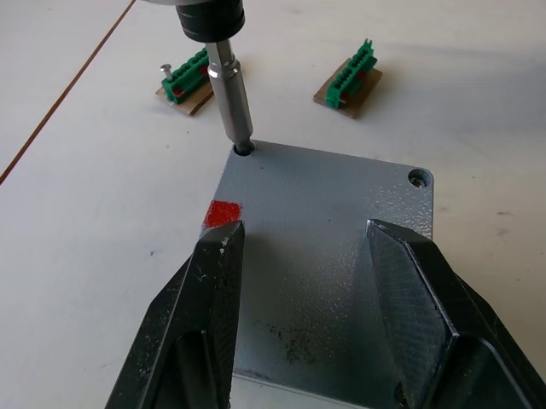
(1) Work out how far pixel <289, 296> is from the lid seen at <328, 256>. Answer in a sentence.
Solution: In the real scene, pixel <289, 296> and the lid seen at <328, 256> are separated by 1.6 cm, point to point.
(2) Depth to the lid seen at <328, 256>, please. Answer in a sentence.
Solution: The lid seen at <328, 256> lies at roughly 9.3 cm from the camera.
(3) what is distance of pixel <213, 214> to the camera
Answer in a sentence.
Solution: The depth at pixel <213, 214> is 10.7 cm.
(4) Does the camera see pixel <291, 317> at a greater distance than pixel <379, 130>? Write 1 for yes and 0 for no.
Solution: 0
